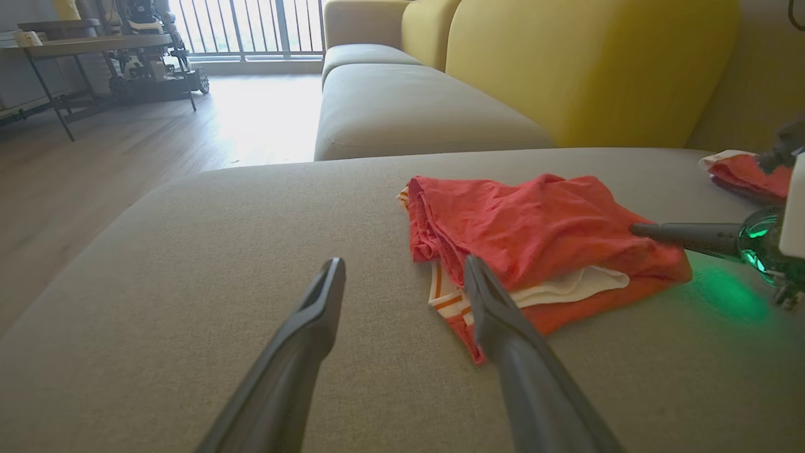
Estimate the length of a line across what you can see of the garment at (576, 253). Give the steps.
Actual size ≈ 21.5 cm
Opposite edges: (411, 257), (683, 251)
Size in pixels = √((683 − 411)² + (257 − 251)²) = 272 px
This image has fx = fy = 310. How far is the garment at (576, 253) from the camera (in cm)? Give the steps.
Distance = focal length × actual size / size in pixels = 310 × 21.5 / 272 = 24.5 cm
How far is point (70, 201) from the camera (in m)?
1.07
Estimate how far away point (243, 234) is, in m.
0.29
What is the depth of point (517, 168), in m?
0.42
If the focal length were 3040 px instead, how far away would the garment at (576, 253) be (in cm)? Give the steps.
Distance = focal length × actual size / size in pixels = 3040 × 21.5 / 272 = 240.3 cm
